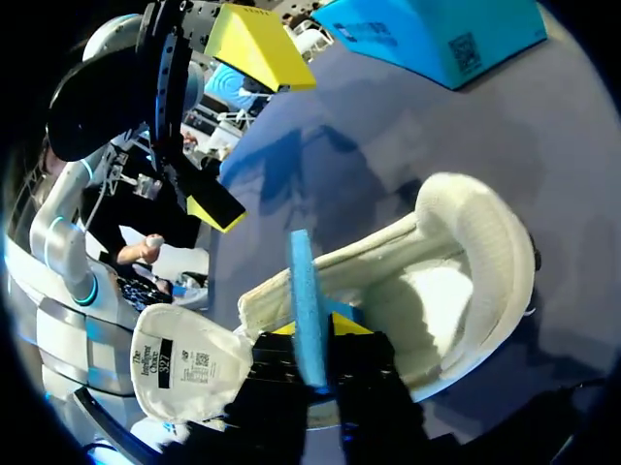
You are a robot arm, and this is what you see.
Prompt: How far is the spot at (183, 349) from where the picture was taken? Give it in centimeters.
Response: 9.3 cm

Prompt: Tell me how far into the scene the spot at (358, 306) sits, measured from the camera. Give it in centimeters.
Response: 17.1 cm

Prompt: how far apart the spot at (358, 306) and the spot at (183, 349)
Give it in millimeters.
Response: 143 mm

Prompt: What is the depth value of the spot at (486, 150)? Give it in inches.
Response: 4.9 in

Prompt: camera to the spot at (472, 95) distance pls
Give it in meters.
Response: 0.135 m

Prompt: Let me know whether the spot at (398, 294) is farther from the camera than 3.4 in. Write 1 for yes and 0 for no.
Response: 1

